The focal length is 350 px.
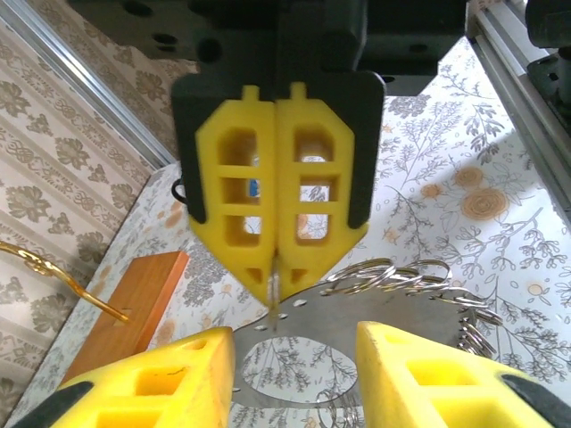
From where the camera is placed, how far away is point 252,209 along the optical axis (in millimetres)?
94

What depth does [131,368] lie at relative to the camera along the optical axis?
7.0cm

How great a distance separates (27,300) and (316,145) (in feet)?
2.156

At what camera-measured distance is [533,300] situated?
0.255 m

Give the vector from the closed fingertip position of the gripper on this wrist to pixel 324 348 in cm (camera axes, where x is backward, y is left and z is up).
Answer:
(-22.3, -3.1, -8.8)

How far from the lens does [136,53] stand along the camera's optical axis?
68.7 centimetres

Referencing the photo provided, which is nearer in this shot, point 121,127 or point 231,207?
point 231,207

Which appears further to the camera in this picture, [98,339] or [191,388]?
[98,339]

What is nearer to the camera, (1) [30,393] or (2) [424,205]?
(2) [424,205]

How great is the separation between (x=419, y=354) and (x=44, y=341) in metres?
0.681

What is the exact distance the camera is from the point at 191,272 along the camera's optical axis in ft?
1.633

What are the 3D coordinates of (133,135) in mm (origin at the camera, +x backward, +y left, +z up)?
(-812, 364, 185)

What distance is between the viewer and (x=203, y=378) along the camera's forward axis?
6.7 centimetres

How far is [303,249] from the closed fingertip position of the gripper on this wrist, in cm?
2.5

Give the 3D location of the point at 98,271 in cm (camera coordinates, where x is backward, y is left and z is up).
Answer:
(-64.8, 35.7, -10.7)

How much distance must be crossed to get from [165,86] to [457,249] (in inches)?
26.16

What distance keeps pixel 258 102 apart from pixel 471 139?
37.7 centimetres

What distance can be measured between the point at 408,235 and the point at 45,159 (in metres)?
0.660

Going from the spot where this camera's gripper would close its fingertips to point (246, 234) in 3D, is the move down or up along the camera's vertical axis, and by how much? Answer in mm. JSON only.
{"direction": "up", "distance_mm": 28}

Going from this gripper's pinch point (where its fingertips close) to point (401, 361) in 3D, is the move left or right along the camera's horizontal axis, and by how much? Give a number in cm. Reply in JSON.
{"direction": "right", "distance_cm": 2.1}

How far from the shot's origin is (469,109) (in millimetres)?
423

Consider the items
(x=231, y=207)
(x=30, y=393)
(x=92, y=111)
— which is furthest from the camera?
(x=92, y=111)

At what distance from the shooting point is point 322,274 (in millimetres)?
101

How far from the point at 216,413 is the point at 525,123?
0.419 metres

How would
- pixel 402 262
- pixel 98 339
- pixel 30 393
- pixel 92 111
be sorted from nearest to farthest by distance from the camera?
pixel 402 262 < pixel 98 339 < pixel 30 393 < pixel 92 111

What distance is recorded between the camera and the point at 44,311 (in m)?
0.578

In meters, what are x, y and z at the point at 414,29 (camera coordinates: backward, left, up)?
(-0.095, -0.035, 0.051)
